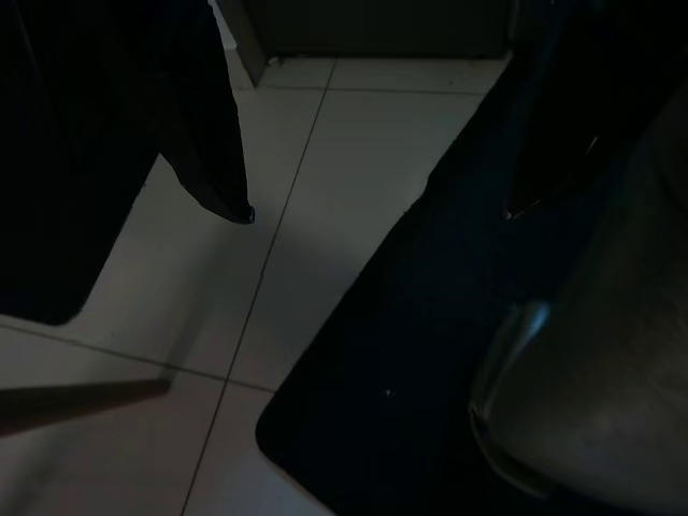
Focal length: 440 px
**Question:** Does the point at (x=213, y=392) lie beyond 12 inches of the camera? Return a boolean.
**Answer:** true

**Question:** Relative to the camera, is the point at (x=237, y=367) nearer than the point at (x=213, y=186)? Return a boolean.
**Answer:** false

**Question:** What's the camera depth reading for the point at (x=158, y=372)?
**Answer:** approximately 27.2 inches

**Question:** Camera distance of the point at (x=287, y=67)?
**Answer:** approximately 35.7 inches

